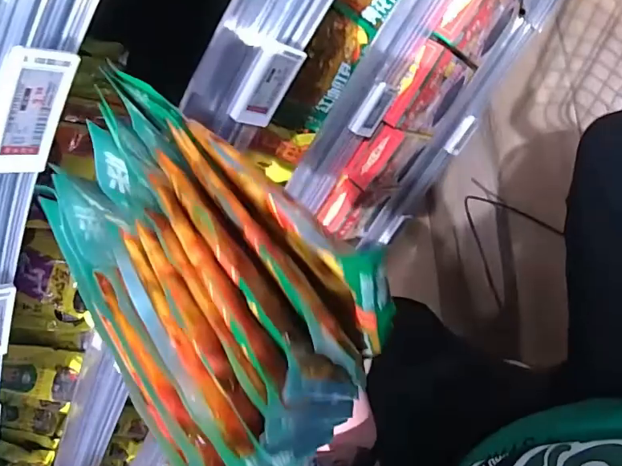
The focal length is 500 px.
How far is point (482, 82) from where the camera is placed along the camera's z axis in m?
0.700

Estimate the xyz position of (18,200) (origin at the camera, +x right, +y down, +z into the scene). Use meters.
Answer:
(-0.173, -0.021, 0.256)

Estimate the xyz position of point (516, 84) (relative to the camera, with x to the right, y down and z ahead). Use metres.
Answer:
(0.350, -0.257, 0.768)

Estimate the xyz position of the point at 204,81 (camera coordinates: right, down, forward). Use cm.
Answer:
(-8.4, -11.9, 37.1)

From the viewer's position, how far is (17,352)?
0.446m

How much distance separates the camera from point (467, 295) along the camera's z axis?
867 mm

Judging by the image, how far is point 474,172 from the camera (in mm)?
831

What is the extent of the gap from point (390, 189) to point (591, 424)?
45.8 centimetres

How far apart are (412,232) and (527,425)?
0.550 meters

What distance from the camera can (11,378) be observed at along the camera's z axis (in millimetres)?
449

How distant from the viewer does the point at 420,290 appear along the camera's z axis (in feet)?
2.982

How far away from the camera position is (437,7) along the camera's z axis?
0.518 metres

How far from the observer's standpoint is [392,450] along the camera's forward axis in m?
0.543

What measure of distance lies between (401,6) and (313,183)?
241mm

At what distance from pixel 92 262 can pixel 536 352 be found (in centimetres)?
81.8

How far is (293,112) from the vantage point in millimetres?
546
